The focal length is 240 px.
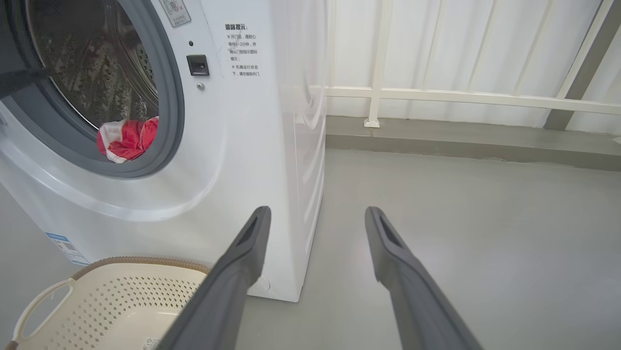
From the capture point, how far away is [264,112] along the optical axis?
10.40 inches

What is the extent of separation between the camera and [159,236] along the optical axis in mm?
436

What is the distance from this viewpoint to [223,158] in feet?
1.02

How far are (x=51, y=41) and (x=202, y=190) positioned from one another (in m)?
0.41

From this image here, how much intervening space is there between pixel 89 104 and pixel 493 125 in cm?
155.6

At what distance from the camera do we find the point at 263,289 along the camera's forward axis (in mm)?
484

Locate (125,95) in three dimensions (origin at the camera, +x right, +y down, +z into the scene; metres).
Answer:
(-0.487, -0.260, 0.622)

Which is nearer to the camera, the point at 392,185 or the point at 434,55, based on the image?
the point at 392,185

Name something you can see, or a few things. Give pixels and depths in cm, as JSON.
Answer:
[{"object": "clothes", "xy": [128, 138], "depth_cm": 42.4}, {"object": "basket", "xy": [122, 291], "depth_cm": 48.3}, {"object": "white railing", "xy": [436, 97], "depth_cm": 105.2}]

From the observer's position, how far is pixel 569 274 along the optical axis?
0.55 metres

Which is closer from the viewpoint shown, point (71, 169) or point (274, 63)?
point (274, 63)

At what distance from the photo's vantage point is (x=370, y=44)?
40.57 inches

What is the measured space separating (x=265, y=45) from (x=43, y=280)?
0.82 metres

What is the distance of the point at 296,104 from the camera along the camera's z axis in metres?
0.32

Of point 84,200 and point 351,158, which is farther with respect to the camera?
point 351,158

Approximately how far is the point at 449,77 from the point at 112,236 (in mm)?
1321

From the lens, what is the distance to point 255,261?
85 mm

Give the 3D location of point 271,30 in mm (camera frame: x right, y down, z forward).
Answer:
(-34, -151, 219)
